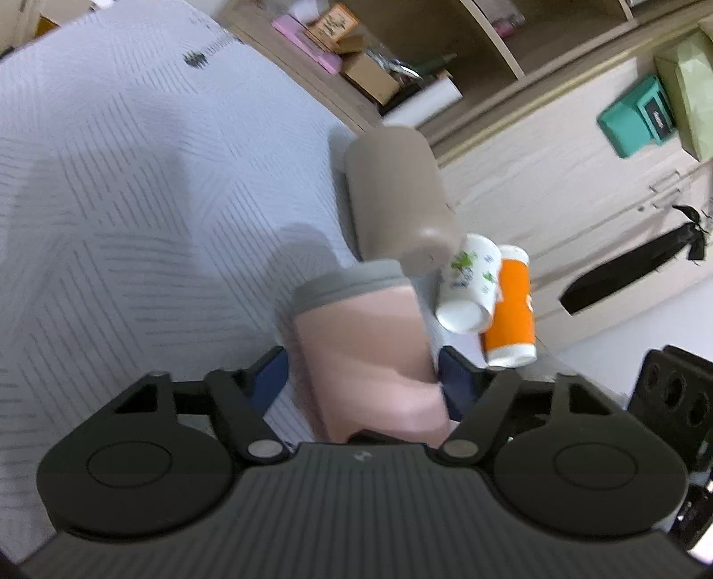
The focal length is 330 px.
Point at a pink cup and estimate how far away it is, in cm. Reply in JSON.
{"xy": [362, 334], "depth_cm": 13.5}
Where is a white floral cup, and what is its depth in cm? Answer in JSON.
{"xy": [469, 280], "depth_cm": 29.2}
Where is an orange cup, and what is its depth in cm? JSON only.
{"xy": [508, 342], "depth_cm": 34.2}
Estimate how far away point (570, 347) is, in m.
1.242
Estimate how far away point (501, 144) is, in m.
0.551
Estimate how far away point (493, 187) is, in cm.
63.3
